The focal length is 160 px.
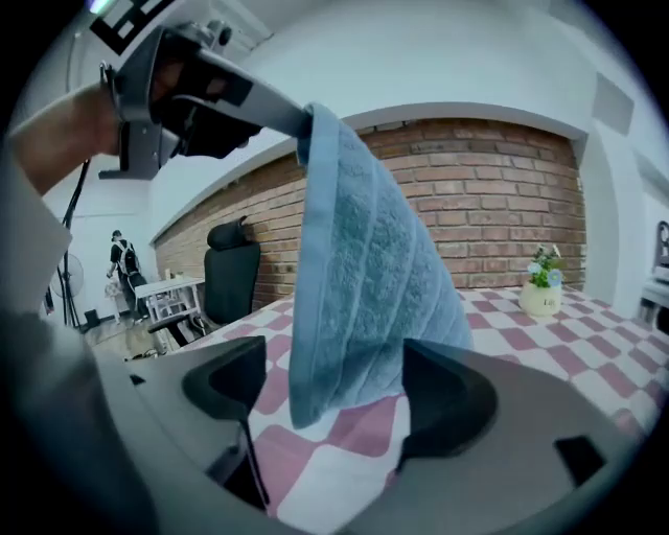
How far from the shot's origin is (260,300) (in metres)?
0.932

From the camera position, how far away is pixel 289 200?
75.3cm

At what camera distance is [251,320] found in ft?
1.366

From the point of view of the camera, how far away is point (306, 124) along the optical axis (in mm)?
112

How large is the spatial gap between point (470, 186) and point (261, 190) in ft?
3.334

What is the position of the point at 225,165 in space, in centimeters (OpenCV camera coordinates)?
(-66.7, -58.9, 73.9)

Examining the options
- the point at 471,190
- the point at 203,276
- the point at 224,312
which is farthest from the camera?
the point at 203,276

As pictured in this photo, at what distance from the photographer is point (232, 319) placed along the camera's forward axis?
2.359 ft

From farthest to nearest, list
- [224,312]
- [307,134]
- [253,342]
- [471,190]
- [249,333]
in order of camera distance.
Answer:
[224,312]
[471,190]
[249,333]
[307,134]
[253,342]

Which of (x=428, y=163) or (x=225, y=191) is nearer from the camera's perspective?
(x=428, y=163)

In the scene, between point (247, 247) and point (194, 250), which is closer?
point (247, 247)

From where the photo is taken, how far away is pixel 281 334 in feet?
1.116

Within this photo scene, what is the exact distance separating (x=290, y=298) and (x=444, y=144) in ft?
2.859

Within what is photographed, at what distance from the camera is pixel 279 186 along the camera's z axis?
0.764 m

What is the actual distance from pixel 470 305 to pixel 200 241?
6.155 feet

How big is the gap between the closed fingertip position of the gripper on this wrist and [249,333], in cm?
33.8

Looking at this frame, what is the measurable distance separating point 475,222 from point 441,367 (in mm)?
660

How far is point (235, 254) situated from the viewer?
0.782m

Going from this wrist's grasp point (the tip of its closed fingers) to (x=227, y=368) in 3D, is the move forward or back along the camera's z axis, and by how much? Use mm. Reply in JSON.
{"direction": "back", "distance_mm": 61}

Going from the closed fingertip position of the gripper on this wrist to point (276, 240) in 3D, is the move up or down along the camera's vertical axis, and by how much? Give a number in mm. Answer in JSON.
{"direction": "up", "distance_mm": 176}

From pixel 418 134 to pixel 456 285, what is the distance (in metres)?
0.623

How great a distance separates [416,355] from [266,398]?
0.723 ft

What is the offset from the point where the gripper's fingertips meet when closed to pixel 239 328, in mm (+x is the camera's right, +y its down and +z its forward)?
(-251, 121, 259)

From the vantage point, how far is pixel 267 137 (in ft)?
1.971

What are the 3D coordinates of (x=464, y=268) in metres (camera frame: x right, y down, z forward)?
(0.485, 0.017, 0.499)

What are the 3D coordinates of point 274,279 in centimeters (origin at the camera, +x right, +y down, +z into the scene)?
(-35.2, 9.1, 85.8)

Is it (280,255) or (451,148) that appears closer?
(451,148)
